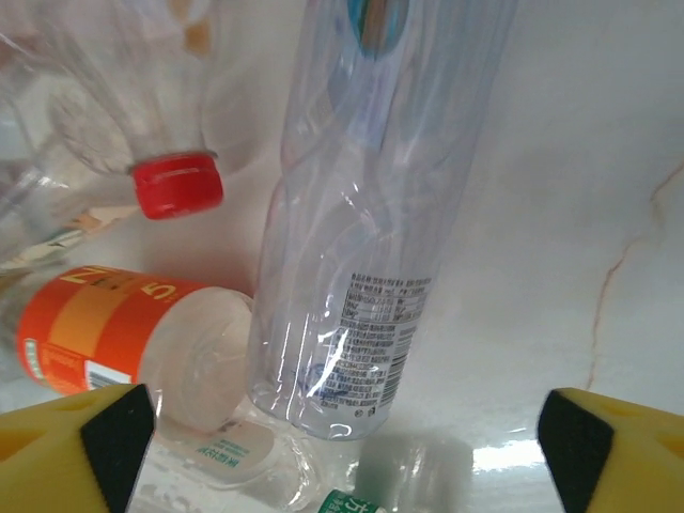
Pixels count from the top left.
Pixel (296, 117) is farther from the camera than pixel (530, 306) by 25 mm.
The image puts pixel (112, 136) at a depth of 156 mm.
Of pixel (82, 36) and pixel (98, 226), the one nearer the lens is pixel (82, 36).
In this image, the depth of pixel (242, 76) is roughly 172 mm.
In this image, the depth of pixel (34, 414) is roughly 75 mm.
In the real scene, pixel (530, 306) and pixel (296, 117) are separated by 110 mm, point to point.
